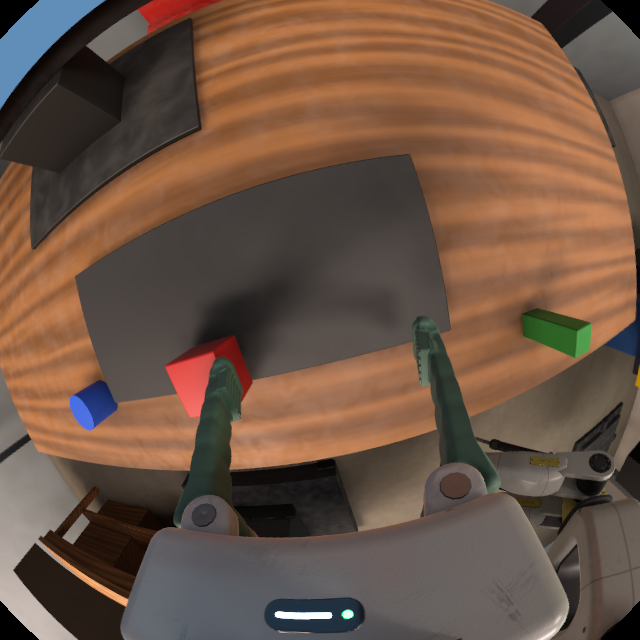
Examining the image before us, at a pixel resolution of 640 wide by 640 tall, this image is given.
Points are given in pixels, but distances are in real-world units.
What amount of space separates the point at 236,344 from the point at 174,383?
6.6 cm

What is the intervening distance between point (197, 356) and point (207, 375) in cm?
1.6

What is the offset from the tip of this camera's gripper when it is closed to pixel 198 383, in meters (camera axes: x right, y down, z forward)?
(-0.096, 0.023, 0.004)

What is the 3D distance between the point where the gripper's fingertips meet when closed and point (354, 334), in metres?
0.056

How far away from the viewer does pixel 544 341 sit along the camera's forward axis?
0.204 meters

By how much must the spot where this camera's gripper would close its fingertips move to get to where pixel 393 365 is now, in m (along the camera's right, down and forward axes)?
(0.073, 0.020, 0.077)

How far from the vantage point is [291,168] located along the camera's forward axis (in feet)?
0.703

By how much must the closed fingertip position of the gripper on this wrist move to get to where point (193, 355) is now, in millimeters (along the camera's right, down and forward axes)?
(-100, 1, 5)

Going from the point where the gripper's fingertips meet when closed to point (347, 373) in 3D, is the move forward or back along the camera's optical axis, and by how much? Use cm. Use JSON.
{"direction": "forward", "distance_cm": 7.9}

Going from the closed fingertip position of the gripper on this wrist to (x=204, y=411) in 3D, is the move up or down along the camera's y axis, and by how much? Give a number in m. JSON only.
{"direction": "down", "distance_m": 0.022}

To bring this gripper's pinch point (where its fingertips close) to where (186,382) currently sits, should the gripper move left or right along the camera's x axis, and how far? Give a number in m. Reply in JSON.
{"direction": "left", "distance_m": 0.107}

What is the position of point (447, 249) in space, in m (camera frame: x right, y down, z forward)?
(0.127, -0.070, 0.228)

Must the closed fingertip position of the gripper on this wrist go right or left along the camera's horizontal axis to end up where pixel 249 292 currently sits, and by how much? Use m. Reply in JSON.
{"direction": "left", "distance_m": 0.063}

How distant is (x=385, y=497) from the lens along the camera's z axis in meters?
1.238

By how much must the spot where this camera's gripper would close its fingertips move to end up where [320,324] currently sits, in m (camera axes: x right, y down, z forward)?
(-0.002, -0.022, 0.046)

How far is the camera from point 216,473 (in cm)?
8.4

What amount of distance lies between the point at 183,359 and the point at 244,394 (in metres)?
0.059

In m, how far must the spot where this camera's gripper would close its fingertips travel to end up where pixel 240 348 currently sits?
0.090

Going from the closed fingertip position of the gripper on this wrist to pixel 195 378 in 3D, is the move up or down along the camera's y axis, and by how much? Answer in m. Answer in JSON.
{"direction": "down", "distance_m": 0.019}

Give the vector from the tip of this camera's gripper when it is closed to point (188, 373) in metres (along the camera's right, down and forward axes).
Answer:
(-0.104, 0.015, 0.003)
